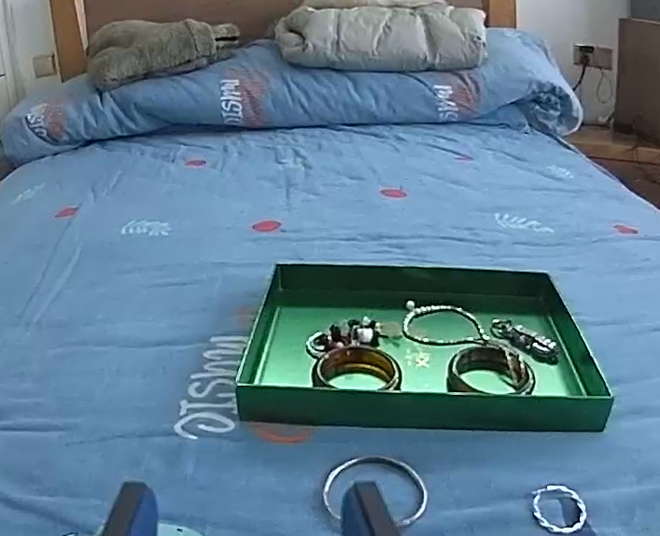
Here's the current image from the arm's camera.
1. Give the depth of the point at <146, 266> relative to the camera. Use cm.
It's 70.3 cm away.
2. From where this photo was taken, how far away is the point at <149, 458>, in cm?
Estimated at 39.6 cm.
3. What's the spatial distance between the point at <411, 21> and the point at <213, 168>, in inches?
Around 28.0 in, point to point.
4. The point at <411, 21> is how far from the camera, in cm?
The point at <411, 21> sits about 141.9 cm away.
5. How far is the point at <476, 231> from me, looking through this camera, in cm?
Close to 81.4 cm.
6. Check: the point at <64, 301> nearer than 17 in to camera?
Nope.
